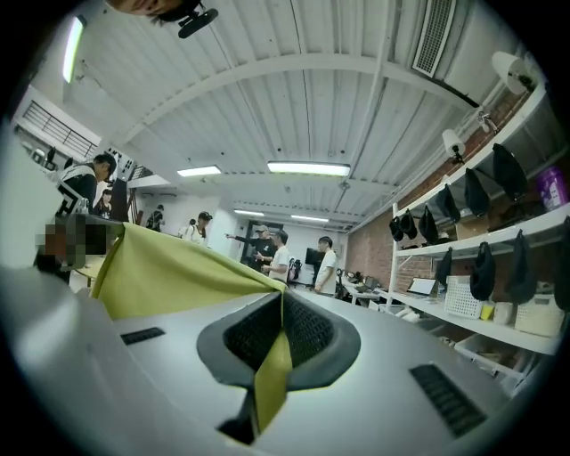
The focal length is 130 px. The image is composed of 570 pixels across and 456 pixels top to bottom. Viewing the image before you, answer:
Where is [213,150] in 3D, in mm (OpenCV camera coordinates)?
(-1351, -1440, 2210)

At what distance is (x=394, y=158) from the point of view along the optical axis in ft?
5.25

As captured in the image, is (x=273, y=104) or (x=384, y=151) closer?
(x=273, y=104)

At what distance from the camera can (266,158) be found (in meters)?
2.34

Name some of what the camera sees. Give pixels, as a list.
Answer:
- cloth (169, 272)

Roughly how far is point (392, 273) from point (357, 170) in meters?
1.80

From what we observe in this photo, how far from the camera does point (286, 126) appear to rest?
1.59 metres

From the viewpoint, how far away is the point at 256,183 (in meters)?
3.33

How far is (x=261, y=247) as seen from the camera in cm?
225.3

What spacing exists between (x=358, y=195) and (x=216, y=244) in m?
4.63

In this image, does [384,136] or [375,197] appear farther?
[375,197]

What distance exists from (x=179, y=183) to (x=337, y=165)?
460.8 cm

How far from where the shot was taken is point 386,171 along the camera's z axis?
192.7 centimetres

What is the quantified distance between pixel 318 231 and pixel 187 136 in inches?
192.90

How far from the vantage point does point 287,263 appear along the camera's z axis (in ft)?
5.69

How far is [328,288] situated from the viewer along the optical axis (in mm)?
1681

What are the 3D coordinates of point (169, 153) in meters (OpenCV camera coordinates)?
(-2.598, -1.631, 2.299)

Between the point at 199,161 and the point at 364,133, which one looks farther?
the point at 199,161
